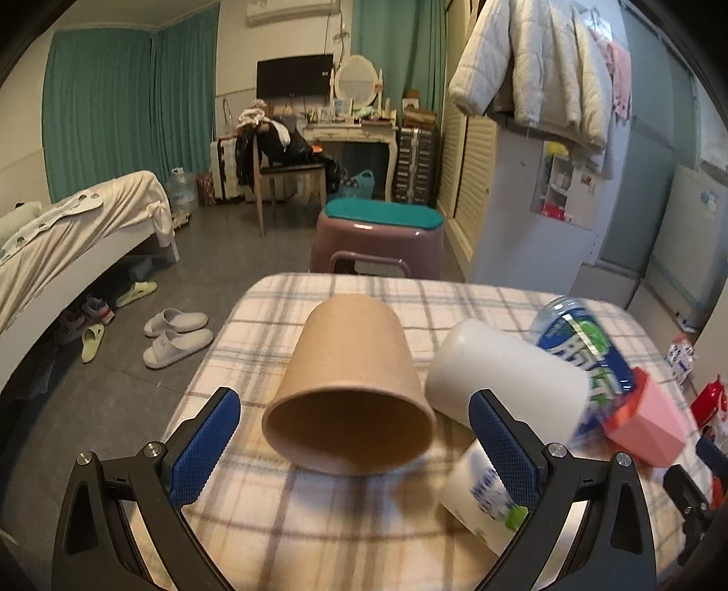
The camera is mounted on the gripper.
the spot at x=379, y=230 range from camera: 62 cm
distance from camera to the spot at x=261, y=523: 12 cm
depth at the spot at x=344, y=341: 14 cm
the spot at x=261, y=523 distance from the spot at x=379, y=230: 60 cm
